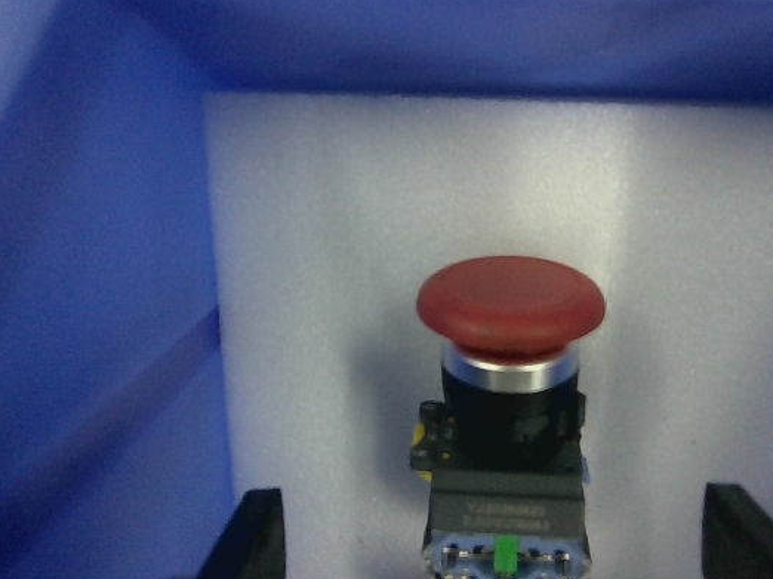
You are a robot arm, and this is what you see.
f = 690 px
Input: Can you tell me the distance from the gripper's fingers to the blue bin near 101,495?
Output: My estimate: 8.2 cm.
